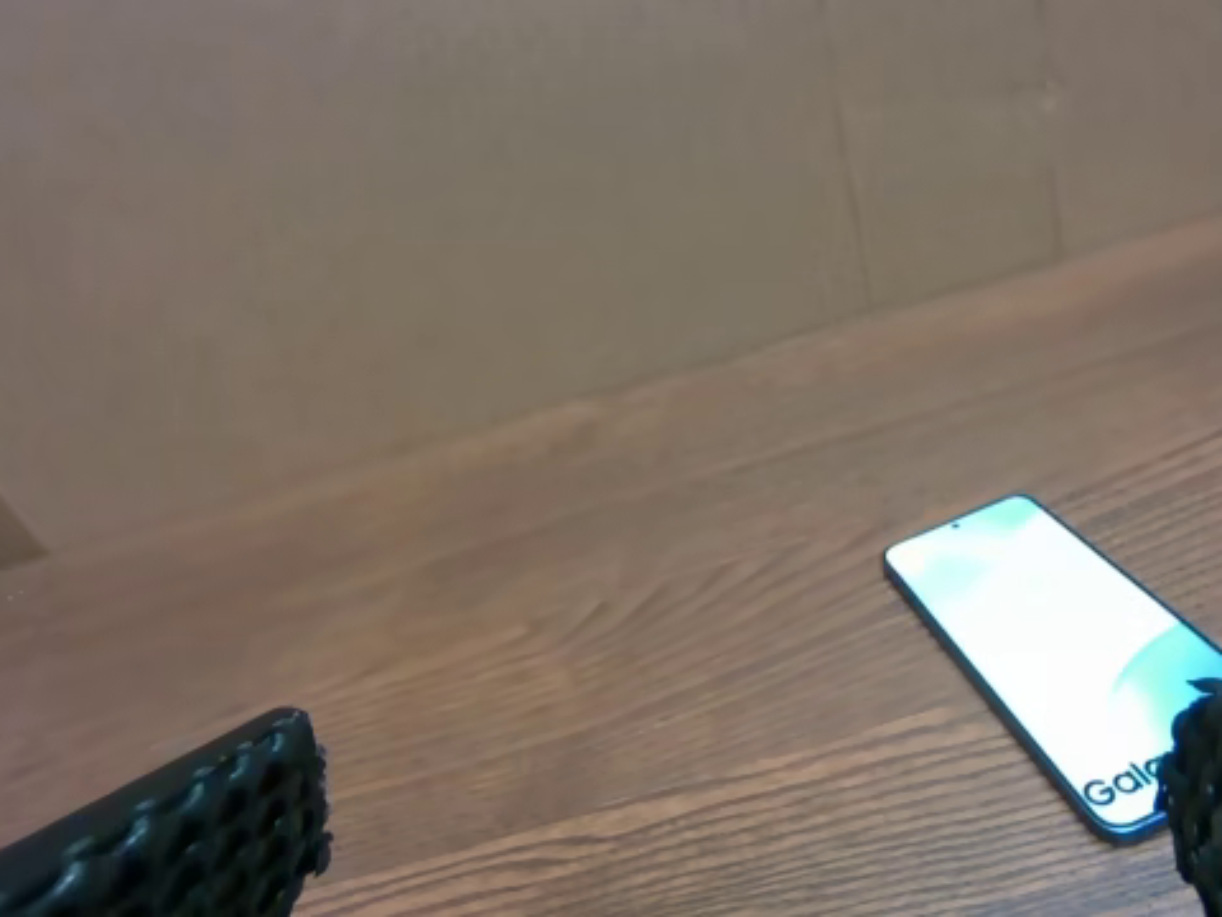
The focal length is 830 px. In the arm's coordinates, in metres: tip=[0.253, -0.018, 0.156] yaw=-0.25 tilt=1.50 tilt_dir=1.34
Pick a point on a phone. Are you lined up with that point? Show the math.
Phone: at (1080, 653)
Going straight down, the gripper lands: below the image
Offset right in the image ≈ 0.095 m
Offset up in the image ≈ 0.160 m
Image right, in the arm's axes = (cos(yaw), sin(yaw)) = (cos(-0.25), sin(-0.25)) = (0.969, -0.247)
Image up, in the arm's axes = (-sin(yaw), cos(yaw)) = (0.247, 0.969)
Move = offset right · image right + offset up · image up = 0.095 · (0.969, -0.247) + 0.160 · (0.247, 0.969) = (0.132, 0.132) m
Goal = tip + move = (0.253, -0.018) + (0.132, 0.132) = (0.385, 0.114) m
Length of the move = √(0.132² + 0.132²) = 0.187 m
Lined up (within 0.02 m)? 0.187 ≥ 0.02, so no
